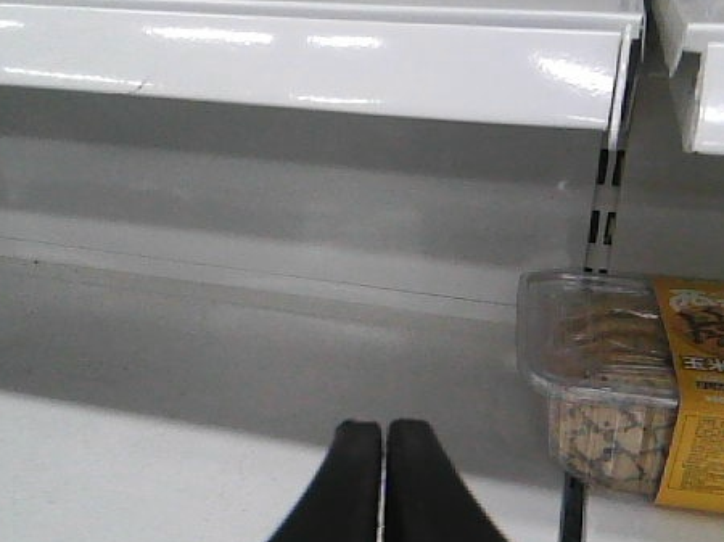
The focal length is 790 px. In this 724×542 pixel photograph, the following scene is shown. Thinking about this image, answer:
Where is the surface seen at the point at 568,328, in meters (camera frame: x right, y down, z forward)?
(0.130, 0.036, 0.495)

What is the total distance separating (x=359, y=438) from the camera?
109 mm

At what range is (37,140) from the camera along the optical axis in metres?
0.764

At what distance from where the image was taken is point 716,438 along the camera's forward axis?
423mm

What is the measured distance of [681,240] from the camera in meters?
0.600

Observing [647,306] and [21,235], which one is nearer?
[647,306]

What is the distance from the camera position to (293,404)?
1.911ft

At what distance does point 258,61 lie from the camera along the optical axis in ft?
0.869

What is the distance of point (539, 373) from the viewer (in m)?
0.450

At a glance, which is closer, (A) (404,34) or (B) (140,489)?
(A) (404,34)

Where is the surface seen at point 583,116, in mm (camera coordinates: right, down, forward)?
(66, -46, 237)

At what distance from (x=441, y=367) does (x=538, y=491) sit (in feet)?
0.505

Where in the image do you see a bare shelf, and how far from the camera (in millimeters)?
[82, 467], 523 millimeters

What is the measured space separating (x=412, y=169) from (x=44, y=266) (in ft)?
1.321

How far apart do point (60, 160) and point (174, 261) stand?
0.467 ft

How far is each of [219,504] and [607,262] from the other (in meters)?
0.348

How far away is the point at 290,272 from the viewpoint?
0.729m

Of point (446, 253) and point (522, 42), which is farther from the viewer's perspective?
point (446, 253)
